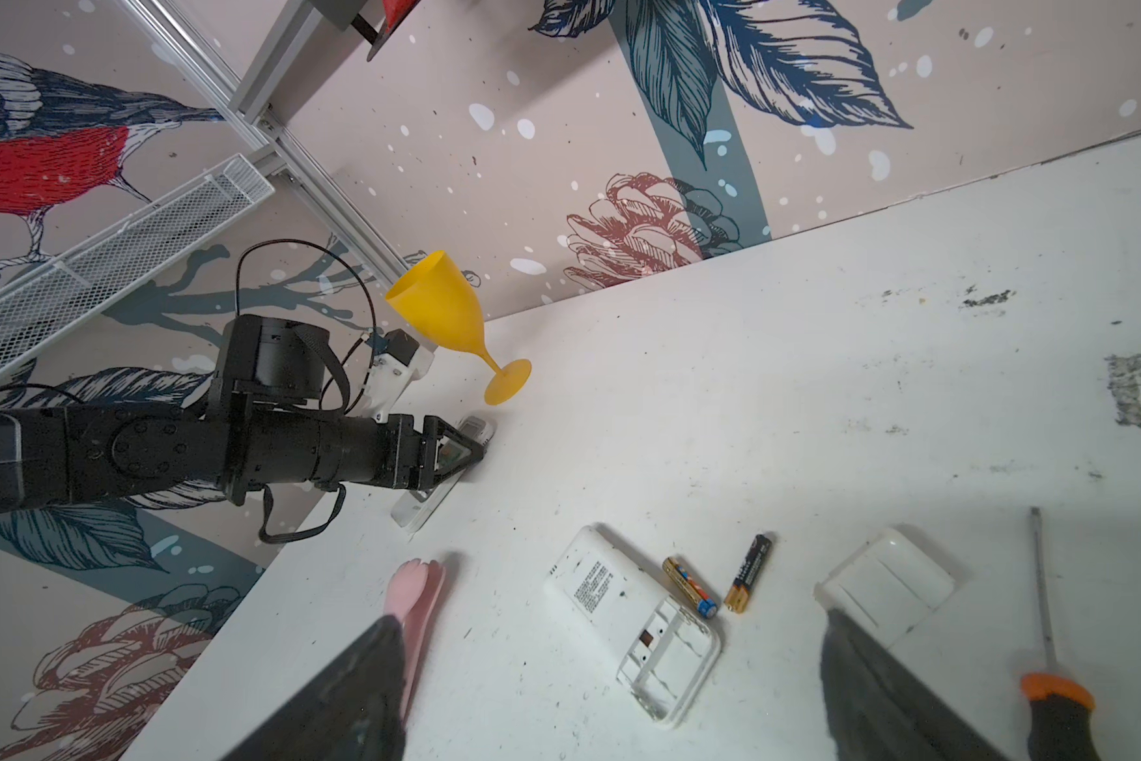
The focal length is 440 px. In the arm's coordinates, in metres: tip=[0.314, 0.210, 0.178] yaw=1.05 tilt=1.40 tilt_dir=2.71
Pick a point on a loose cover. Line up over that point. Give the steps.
Loose cover: at (887, 595)
Where the gripper would land: below the picture
Gap right in the picture ≈ 0.069 m
Gap up in the picture ≈ 0.066 m
Picture right, in the arm's axes = (cos(yaw), sin(yaw)) = (cos(1.05), sin(1.05)) = (0.498, 0.867)
Picture up, in the arm's axes = (-sin(yaw), cos(yaw)) = (-0.867, 0.498)
Move = gap right · picture right + gap up · picture up = 0.069 · (0.498, 0.867) + 0.066 · (-0.867, 0.498) = (-0.023, 0.093) m
New position = tip + move = (0.314, 0.210) + (-0.023, 0.093) = (0.291, 0.303) m
Length of the move = √((-0.023)² + 0.093²) = 0.096 m
Already lined up (within 0.02 m)? 0.096 ≥ 0.02, so no
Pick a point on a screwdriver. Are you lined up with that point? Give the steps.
Screwdriver: at (1047, 676)
Where the gripper would land: below the picture
Gap right in the picture ≈ 0.106 m
Gap up in the picture ≈ 0.022 m
Picture right, in the arm's axes = (cos(yaw), sin(yaw)) = (cos(1.05), sin(1.05)) = (0.498, 0.867)
Picture up, in the arm's axes = (-sin(yaw), cos(yaw)) = (-0.867, 0.498)
Move = gap right · picture right + gap up · picture up = 0.106 · (0.498, 0.867) + 0.022 · (-0.867, 0.498) = (0.034, 0.103) m
New position = tip + move = (0.314, 0.210) + (0.034, 0.103) = (0.348, 0.313) m
Length of the move = √(0.034² + 0.103²) = 0.108 m
Lined up (within 0.02 m)? 0.108 ≥ 0.02, so no
